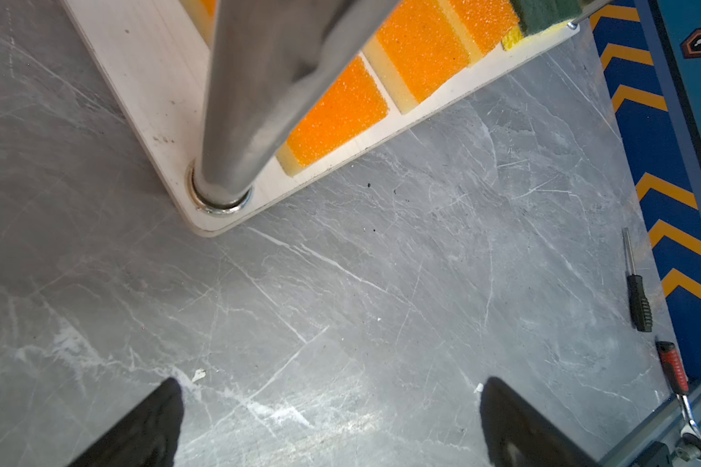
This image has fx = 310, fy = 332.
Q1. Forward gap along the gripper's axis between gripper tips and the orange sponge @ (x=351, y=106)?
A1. Something like 120 millimeters.

